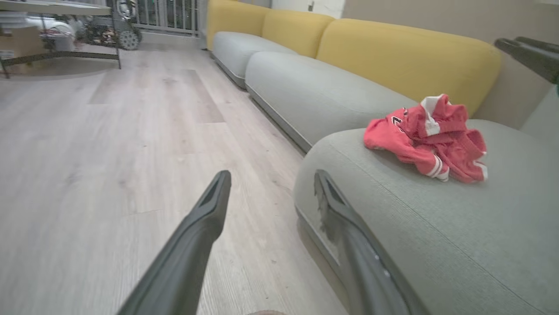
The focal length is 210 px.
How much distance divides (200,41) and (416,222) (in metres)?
3.740

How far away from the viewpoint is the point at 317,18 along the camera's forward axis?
181.4 centimetres

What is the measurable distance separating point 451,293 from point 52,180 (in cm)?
112.5

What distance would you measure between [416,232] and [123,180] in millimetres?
896

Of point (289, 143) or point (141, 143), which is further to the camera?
point (289, 143)

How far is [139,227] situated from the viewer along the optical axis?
0.620 m

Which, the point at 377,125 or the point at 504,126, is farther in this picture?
the point at 504,126

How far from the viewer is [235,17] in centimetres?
251.5

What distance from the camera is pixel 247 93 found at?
71.39 inches

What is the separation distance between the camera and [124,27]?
2413mm

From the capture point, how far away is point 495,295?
0.900 feet

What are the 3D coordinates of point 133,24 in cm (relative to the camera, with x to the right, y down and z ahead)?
(-186.8, -162.6, 268.8)

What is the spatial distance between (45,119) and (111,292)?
105.3 centimetres

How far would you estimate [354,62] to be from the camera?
4.813 ft

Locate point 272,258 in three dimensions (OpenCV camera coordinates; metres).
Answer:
(-0.015, 0.315, 0.614)

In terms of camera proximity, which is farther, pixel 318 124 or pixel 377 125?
pixel 318 124

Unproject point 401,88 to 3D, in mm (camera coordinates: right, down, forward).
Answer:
(688, -342, 1167)

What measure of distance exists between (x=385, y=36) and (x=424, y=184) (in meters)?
1.180

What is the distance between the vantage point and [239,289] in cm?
52.8

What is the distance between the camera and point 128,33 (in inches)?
95.69

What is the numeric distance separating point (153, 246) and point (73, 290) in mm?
184

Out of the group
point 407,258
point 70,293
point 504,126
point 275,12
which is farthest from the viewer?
point 275,12

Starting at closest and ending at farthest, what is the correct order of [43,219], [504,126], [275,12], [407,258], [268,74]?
1. [407,258]
2. [43,219]
3. [504,126]
4. [268,74]
5. [275,12]
